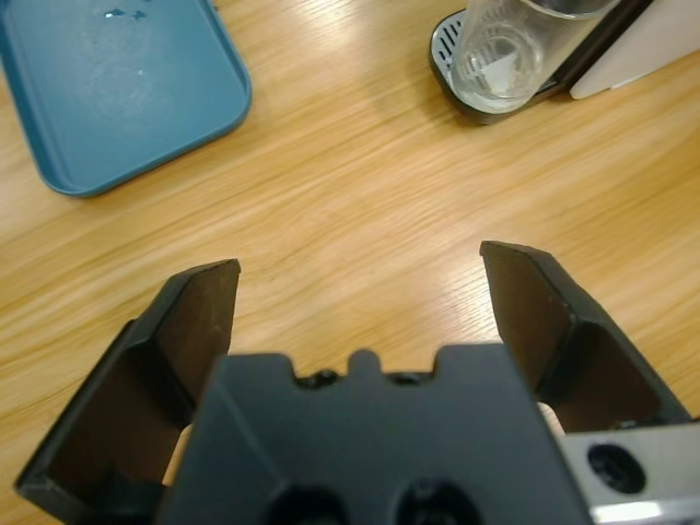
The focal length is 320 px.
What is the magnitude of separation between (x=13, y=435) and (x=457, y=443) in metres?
0.328

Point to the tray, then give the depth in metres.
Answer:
(108,86), 0.248 metres

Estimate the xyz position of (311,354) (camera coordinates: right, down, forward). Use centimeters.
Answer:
(-3.3, 5.2, 23.5)

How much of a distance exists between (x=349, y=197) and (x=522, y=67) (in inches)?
5.26

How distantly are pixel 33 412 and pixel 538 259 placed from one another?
1.074 feet

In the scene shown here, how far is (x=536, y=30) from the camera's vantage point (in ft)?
0.533

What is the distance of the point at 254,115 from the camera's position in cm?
25.2

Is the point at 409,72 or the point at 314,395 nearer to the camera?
the point at 314,395

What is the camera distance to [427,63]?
26.1 centimetres

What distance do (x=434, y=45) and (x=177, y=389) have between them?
0.894ft

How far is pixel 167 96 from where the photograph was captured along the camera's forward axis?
249mm

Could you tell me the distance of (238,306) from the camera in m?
0.237

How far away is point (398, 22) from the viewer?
0.867 feet

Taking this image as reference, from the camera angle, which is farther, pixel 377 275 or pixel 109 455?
pixel 377 275

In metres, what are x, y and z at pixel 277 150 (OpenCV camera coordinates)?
(-0.062, -0.102, 0.250)

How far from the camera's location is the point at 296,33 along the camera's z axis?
10.26 inches

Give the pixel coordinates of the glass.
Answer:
[515, 56]

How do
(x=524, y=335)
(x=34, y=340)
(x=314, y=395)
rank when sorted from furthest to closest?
(x=34, y=340) → (x=524, y=335) → (x=314, y=395)

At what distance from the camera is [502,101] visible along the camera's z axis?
219 millimetres
